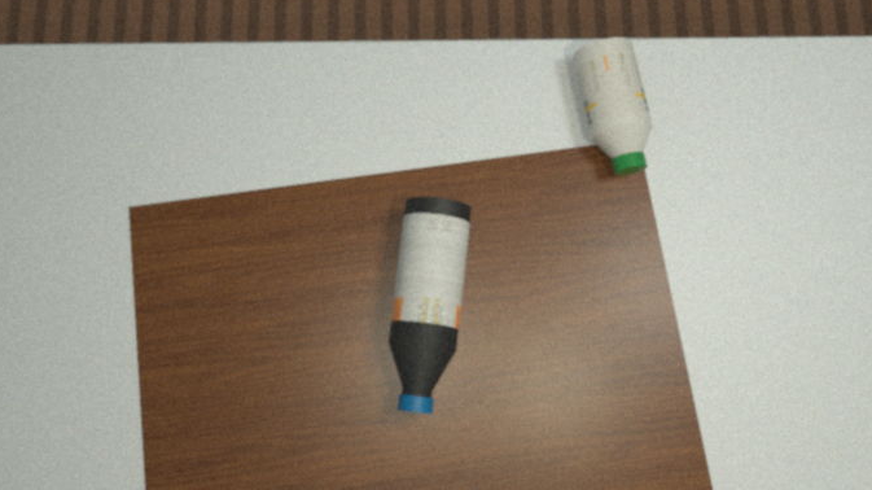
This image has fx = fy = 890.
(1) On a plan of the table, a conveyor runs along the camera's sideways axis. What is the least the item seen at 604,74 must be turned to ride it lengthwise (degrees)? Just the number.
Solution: 80
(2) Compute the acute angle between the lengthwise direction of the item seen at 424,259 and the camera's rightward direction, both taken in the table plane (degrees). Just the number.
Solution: 84
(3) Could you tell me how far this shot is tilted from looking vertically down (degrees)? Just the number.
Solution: 10
